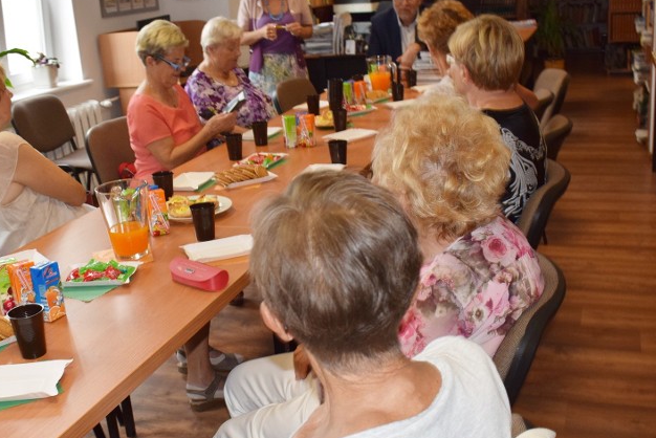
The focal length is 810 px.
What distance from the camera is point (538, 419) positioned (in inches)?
105

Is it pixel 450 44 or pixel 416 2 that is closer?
pixel 450 44

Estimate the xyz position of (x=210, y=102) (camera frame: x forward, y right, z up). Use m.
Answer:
(3.78, -0.55, 0.55)

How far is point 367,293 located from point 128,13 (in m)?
5.46

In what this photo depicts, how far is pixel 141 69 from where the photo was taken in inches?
223

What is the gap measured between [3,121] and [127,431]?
1.12 metres

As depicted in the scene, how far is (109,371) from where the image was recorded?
1.51 metres

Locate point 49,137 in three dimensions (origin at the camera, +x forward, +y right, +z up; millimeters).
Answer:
(4584, -1601, 467)

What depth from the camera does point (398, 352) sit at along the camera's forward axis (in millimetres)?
1089

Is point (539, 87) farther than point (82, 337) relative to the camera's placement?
Yes

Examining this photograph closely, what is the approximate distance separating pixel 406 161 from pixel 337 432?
30.6 inches

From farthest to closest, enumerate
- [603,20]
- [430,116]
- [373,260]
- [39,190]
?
[603,20], [39,190], [430,116], [373,260]

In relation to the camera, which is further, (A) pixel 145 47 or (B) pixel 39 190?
(A) pixel 145 47

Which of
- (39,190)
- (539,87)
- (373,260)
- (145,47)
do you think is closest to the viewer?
(373,260)

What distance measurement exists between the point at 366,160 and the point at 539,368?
0.98m

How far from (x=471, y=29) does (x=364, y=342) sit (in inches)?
74.6

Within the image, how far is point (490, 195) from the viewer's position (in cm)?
170

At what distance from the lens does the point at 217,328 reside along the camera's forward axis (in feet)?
11.2

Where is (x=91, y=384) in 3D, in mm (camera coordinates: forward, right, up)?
(1466, -433, -303)

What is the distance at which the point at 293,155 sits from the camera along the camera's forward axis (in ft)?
10.1

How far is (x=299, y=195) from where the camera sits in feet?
3.57

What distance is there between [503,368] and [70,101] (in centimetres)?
461

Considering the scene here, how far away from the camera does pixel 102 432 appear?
7.13 ft
